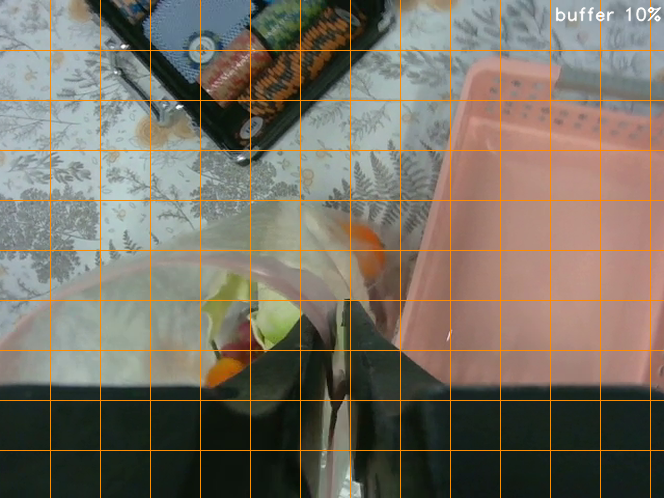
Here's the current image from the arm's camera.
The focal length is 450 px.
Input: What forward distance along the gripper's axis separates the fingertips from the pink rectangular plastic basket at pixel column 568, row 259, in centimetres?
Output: 16 cm
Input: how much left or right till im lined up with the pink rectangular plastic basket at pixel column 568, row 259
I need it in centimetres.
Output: right by 20 cm
